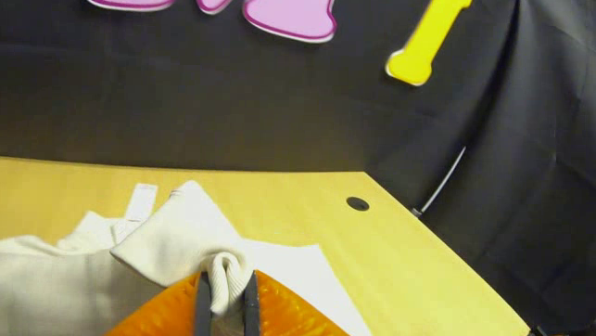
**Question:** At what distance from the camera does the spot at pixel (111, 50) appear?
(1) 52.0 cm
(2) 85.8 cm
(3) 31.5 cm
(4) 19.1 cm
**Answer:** (3) 31.5 cm

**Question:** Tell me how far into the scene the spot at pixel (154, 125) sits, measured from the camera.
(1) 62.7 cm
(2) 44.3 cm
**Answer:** (2) 44.3 cm

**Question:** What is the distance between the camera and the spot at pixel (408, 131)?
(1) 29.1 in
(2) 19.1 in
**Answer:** (1) 29.1 in

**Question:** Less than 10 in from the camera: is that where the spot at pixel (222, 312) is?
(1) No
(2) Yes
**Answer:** (2) Yes

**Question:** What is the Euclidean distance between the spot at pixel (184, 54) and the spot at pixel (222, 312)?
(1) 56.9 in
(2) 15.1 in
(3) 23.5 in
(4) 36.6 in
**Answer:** (2) 15.1 in

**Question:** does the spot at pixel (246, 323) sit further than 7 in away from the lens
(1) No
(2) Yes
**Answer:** (1) No

